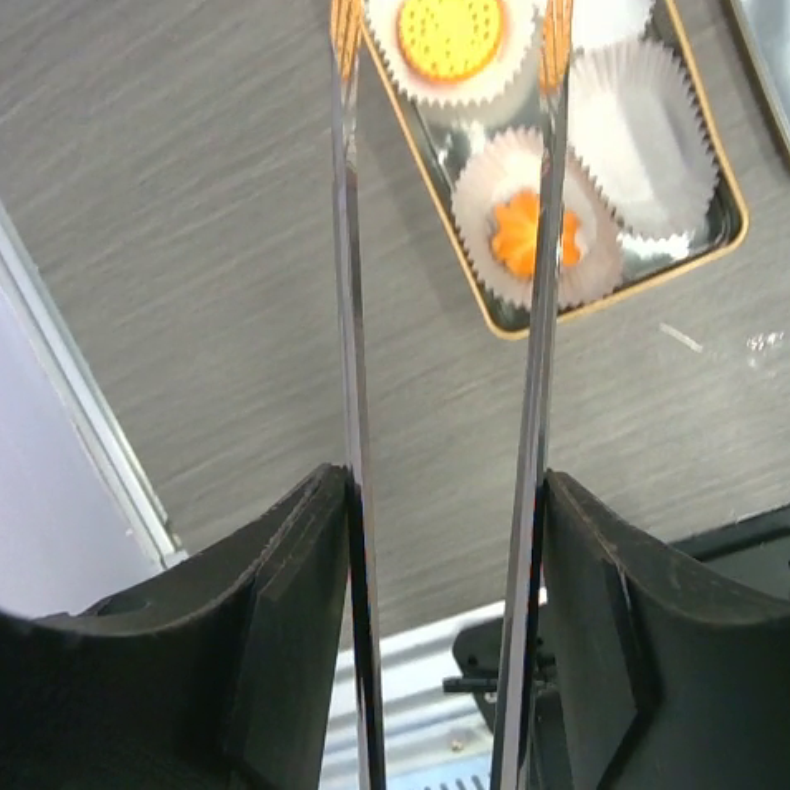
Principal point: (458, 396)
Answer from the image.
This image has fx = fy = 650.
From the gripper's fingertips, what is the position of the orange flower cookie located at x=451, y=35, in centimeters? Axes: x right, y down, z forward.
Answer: (0.0, -18.2, 14.4)
